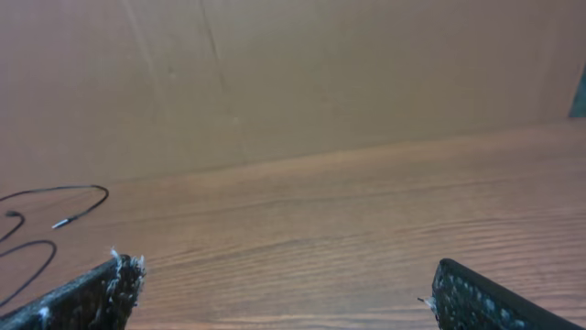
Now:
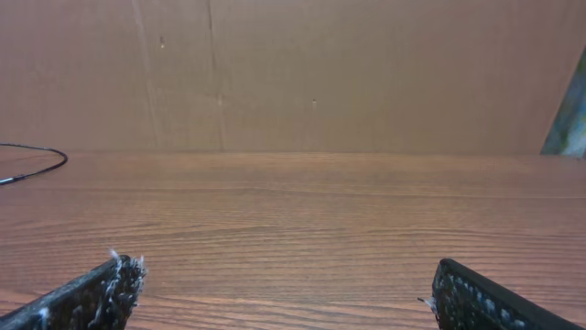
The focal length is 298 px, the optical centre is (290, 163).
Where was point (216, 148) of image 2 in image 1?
[239, 162]
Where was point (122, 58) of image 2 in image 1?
[139, 93]
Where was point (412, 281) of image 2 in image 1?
hidden
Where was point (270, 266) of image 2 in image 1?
[306, 279]
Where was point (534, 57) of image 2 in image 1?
[550, 21]
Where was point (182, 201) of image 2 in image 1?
[217, 222]
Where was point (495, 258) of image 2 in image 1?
[524, 246]
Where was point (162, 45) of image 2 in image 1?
[173, 75]
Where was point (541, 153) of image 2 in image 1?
[570, 116]
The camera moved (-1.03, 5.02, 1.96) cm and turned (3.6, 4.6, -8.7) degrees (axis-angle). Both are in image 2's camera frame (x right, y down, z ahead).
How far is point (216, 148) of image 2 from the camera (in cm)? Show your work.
Match in image 1: (239, 162)
Lens distortion: small
Without the rotation = (239, 162) rotated by (-3.6, -4.6, 8.7) degrees = (213, 171)
Parallax in y = 171 - 148 = 23 px
Pixels from centre = 171 - 163 = 8 px
Depth = (focal length * move down - pixels from centre * move ahead) / parallax = (298 * 5.02 - 8 * 1.96) / 23 = (1495.96 - 15.68) / 23 = 1480.28 / 23 = 64.4 cm
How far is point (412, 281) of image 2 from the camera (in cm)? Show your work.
Match in image 1: hidden, so can't triangulate
Depth by eye: about 32.6 cm
